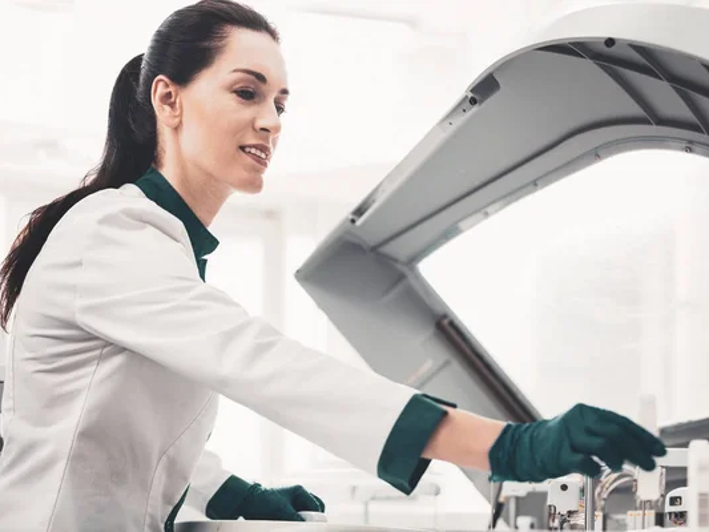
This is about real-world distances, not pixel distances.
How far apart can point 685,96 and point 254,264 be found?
17.0ft

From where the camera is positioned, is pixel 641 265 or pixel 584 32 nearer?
pixel 584 32

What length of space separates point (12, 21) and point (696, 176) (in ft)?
13.8

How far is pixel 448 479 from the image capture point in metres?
5.88

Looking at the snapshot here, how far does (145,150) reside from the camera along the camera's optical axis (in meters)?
1.54

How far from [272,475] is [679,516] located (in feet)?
15.2

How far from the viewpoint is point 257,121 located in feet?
4.60

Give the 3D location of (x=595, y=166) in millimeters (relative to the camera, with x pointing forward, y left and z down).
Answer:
(1777, -430, -177)

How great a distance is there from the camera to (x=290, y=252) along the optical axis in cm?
644

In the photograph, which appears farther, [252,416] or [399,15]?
[252,416]

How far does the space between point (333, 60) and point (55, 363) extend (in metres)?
4.37

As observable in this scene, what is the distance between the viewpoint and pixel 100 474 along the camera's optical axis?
1.27 m

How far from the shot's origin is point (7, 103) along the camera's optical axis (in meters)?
5.56

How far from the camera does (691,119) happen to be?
1450 millimetres

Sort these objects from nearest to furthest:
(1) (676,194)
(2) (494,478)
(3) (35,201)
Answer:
1. (2) (494,478)
2. (1) (676,194)
3. (3) (35,201)

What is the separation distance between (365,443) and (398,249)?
3.87 feet

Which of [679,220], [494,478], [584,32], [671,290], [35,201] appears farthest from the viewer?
[35,201]

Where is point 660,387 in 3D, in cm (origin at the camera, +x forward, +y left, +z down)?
(321, -99, 39)

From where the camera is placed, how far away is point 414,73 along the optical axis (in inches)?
216

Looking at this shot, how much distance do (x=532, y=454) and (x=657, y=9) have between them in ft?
1.83

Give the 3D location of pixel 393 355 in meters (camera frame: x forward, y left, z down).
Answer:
(2.25, -0.09, 0.20)

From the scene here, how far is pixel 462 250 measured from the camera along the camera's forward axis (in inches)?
85.8

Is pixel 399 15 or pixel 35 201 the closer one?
pixel 399 15
